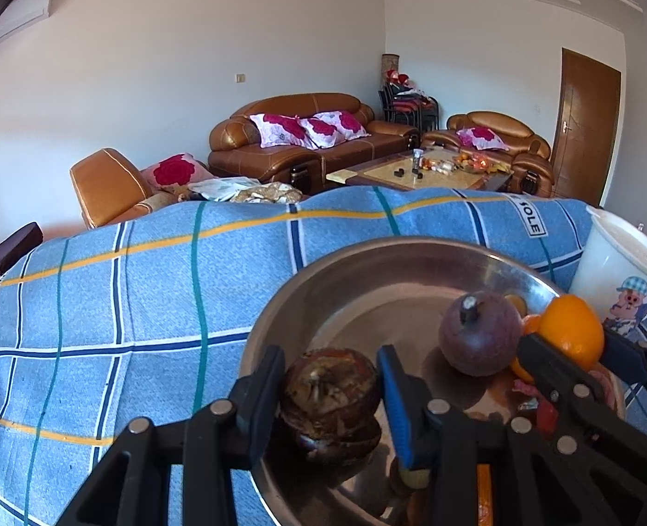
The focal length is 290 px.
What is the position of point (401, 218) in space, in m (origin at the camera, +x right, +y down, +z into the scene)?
(0.063, -0.036, 0.223)

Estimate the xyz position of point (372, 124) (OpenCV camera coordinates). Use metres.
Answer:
(0.563, -1.643, 3.030)

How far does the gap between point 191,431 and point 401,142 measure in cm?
323.0

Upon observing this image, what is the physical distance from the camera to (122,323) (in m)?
0.183

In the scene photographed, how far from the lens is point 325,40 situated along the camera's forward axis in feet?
8.608

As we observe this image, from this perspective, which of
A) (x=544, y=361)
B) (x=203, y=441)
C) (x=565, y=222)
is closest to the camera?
(x=203, y=441)

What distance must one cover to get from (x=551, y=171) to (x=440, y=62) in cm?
219.0

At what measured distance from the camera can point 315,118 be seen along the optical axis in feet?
7.924

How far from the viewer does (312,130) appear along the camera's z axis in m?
2.237

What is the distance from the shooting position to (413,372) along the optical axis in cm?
15.8

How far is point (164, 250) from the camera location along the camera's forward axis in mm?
197

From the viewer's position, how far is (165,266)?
194 mm

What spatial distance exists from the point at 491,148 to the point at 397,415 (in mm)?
3345

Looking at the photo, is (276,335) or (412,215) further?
(412,215)

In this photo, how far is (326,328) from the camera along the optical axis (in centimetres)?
17.6

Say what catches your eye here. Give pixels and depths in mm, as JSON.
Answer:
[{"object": "checked blue cloth", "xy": [107, 299], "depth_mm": 183}, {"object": "purple mangosteen", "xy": [479, 334], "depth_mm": 129}, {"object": "steel bowl", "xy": [384, 262], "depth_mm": 200}]

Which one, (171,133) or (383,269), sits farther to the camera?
(171,133)

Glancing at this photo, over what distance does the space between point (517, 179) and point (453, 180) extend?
62.10 inches
